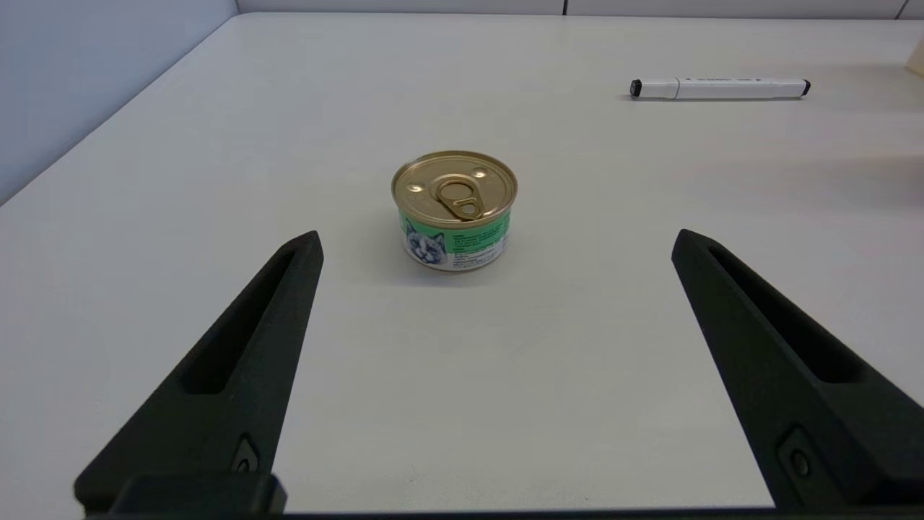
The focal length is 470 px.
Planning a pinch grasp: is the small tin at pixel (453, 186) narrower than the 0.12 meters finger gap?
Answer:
yes
